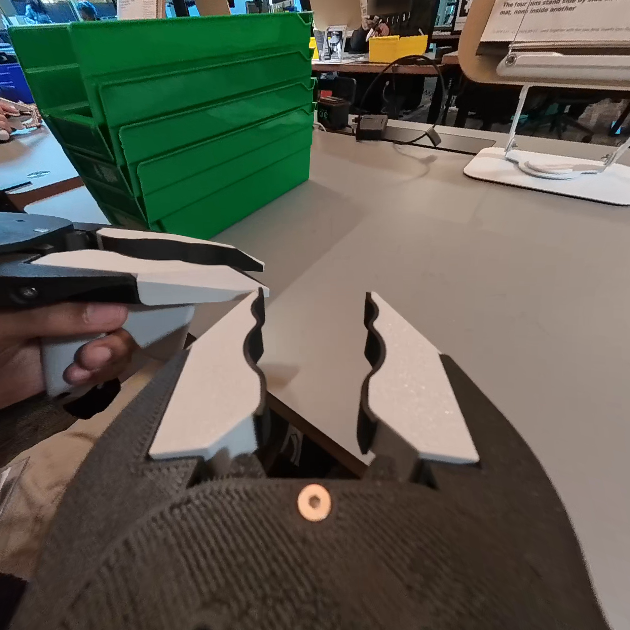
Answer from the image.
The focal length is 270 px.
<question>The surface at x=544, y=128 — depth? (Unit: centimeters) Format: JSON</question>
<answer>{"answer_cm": 274.9}</answer>
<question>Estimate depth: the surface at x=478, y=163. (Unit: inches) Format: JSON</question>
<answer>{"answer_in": 18.4}</answer>
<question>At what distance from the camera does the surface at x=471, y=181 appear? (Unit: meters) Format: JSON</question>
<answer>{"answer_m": 0.430}</answer>
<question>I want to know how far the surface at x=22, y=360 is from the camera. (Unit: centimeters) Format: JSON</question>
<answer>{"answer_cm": 14.7}</answer>
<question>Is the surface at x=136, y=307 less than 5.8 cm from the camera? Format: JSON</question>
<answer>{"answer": false}</answer>
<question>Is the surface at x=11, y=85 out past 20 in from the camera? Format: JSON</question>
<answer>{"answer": true}</answer>
